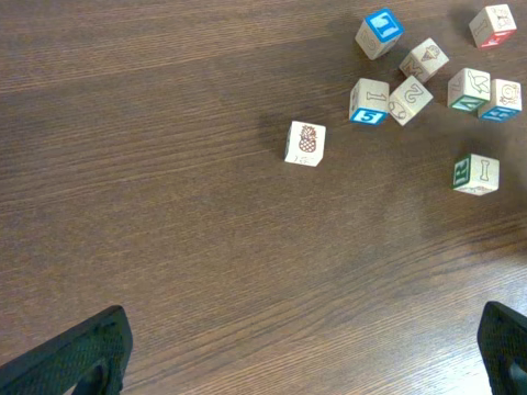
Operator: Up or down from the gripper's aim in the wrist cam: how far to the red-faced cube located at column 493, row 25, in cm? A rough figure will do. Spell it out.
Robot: Seven centimetres up.
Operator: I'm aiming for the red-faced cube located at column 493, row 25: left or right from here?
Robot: Right.
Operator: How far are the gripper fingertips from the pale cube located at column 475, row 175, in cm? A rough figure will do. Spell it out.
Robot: Twenty-nine centimetres.
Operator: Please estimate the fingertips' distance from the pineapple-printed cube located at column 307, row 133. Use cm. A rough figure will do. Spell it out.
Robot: Twenty-four centimetres.
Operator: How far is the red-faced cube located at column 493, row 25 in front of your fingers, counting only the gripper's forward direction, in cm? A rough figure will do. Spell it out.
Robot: Thirty-five centimetres.
